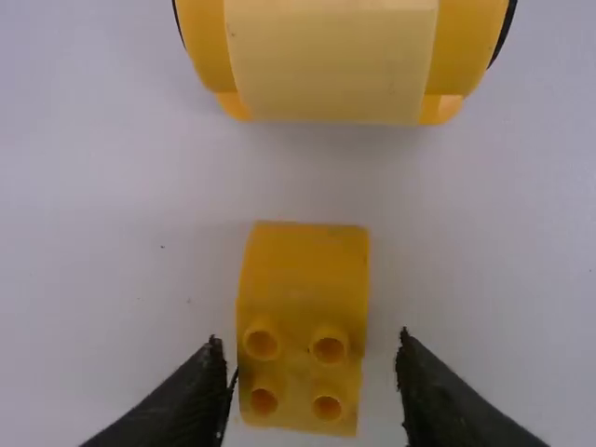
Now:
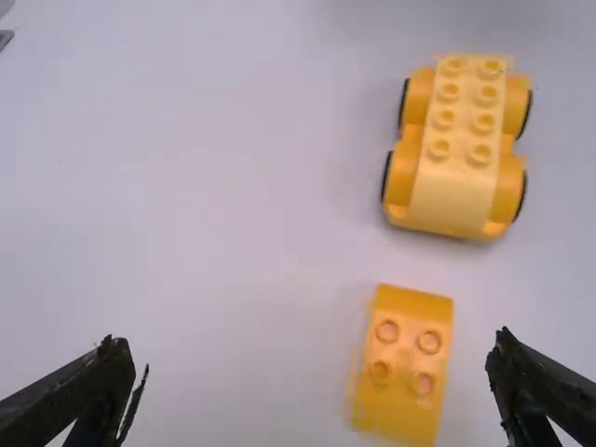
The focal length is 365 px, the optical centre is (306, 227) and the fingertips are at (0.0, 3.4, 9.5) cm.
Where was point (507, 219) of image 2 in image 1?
[470, 82]
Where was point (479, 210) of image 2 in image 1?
[406, 73]
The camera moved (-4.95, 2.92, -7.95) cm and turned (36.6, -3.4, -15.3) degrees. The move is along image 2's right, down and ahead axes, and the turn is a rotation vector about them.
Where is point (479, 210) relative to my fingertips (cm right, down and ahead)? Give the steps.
In image 1: (406, 73)
Lens distortion: small
With the camera's turn undone = (406, 73) rotated by (-36.6, 3.4, 15.3) degrees = (432, 348)
Shift in y = 348 - 210 = 138 px
Pixels from centre = 348 - 227 = 121 px
Depth = (focal length * move down - pixels from centre * move ahead) / shift = (365 * 2.92 - 121 * (-7.95)) / 138 = (1065.8 - (-961.95)) / 138 = 2027.75 / 138 = 14.7 cm
Right of the camera = (x - centre x) * depth / focal length = (479 - 306) * 14.7 / 365 = 7.0 cm
Down from the camera = (y - centre y) * depth / focal length = (210 - 227) * 14.7 / 365 = -0.7 cm
Offset = (right, down, depth) - fingertips = (7.0, -0.7, 14.7) - (0.0, 3.4, 9.5) = (7.0, -4.1, 5.2) cm
Between the fingers? no
